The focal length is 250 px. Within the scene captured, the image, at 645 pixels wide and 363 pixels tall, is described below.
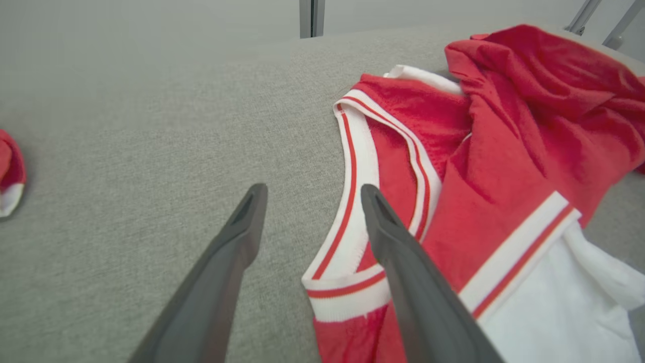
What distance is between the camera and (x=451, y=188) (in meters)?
0.14

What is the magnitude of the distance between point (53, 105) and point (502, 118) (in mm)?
387

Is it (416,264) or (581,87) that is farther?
(581,87)

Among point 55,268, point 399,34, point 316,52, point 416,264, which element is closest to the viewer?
point 416,264

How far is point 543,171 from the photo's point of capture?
14.2 cm

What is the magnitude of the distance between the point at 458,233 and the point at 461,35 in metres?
0.36

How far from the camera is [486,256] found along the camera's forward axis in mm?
112

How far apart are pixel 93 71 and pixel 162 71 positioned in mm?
95

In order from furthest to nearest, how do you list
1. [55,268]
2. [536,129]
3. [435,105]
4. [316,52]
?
[316,52]
[435,105]
[536,129]
[55,268]

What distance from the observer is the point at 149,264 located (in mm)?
129

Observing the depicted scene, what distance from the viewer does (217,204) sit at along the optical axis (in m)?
0.15

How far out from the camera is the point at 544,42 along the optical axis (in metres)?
0.17

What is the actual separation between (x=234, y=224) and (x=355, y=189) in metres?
0.09

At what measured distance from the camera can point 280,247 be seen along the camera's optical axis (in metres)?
0.14

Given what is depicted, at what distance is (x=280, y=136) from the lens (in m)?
0.19

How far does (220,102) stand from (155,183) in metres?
0.10

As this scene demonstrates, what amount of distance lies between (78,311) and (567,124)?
0.991ft

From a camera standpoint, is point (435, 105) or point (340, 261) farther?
point (435, 105)

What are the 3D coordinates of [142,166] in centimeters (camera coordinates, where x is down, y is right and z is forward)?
(-0.7, -12.7, 17.0)

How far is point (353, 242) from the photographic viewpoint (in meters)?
0.14

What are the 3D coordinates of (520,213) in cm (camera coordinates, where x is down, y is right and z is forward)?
(1.8, 9.9, 12.1)

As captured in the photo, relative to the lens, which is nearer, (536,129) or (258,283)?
(258,283)

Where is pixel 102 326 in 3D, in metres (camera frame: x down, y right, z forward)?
(0.072, -0.106, 0.112)
